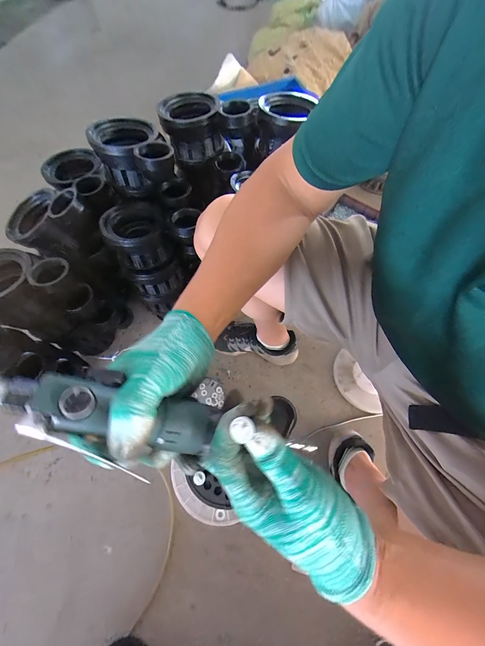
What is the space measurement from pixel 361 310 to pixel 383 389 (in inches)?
5.23

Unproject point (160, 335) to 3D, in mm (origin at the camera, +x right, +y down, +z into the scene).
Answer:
(-73, 11, 221)

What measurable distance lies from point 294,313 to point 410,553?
31.6 centimetres

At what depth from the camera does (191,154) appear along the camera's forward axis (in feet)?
1.983

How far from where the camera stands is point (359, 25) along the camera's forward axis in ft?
3.702

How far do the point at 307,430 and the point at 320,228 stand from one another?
0.537 m

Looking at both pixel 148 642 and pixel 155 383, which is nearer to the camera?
pixel 155 383

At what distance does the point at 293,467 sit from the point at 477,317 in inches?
8.06

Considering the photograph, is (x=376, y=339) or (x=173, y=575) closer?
(x=376, y=339)

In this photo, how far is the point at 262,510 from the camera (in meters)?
0.181

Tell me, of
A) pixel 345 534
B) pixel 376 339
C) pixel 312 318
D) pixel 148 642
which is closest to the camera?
pixel 345 534

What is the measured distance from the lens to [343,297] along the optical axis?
414mm

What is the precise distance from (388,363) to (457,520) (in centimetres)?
18.7

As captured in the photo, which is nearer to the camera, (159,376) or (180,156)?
(159,376)

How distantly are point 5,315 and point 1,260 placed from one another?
116 mm

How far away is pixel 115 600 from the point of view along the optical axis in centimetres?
56.3

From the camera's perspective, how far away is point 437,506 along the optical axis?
29.2 centimetres

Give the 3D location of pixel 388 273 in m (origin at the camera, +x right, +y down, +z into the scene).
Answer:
(0.176, -0.059, 0.296)

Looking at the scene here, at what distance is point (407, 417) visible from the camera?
0.353m

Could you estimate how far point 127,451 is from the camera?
0.509ft

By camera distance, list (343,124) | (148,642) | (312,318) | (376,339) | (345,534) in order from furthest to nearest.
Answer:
(148,642)
(312,318)
(376,339)
(343,124)
(345,534)

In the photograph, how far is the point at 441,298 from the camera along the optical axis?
9.88 inches

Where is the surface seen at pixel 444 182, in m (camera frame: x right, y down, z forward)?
(0.160, -0.112, 0.197)
